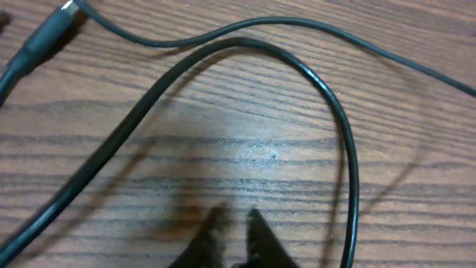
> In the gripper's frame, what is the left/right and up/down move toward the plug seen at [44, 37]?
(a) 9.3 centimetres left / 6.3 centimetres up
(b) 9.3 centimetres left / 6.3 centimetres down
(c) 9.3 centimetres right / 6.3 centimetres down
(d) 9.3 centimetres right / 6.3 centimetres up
a
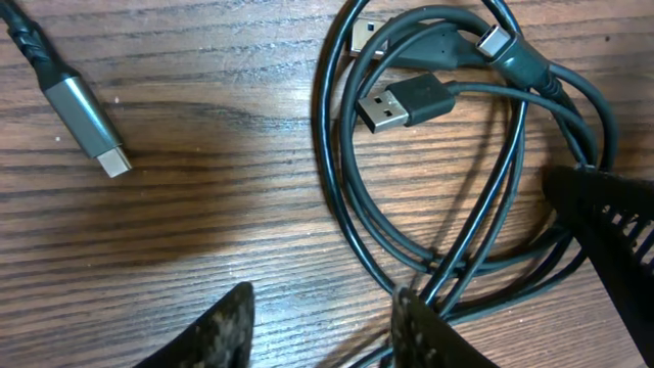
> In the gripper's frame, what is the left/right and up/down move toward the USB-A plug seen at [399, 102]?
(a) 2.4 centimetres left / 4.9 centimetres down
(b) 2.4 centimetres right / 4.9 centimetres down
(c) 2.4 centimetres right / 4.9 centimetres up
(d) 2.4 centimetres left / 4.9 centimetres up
c
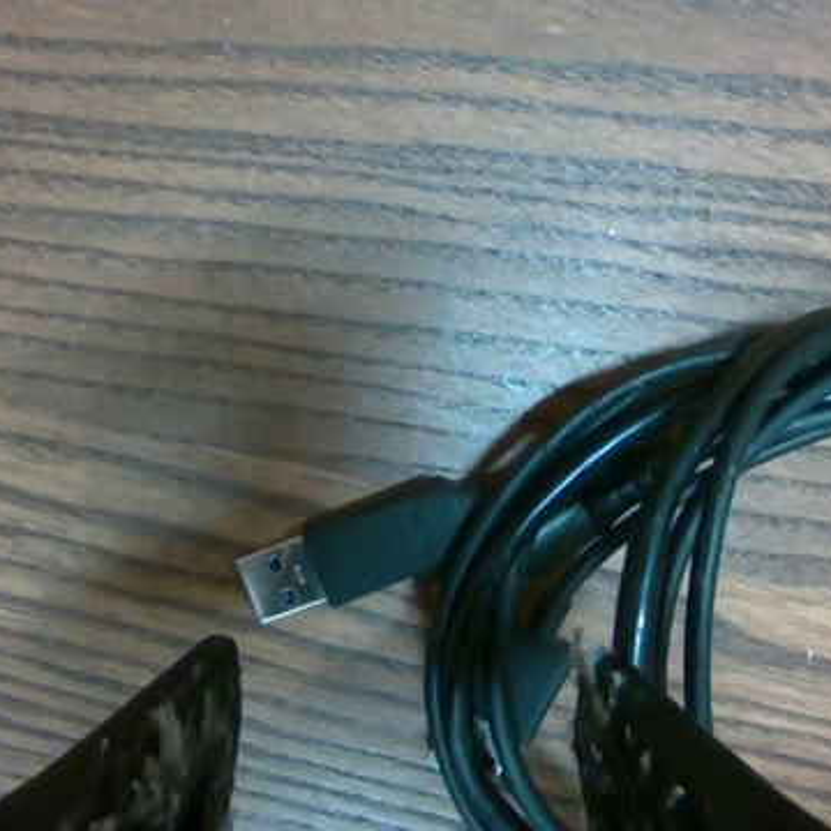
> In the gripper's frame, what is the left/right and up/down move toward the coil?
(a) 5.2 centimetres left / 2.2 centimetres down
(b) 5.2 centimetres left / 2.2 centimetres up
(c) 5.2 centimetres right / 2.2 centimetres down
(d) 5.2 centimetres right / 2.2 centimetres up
d
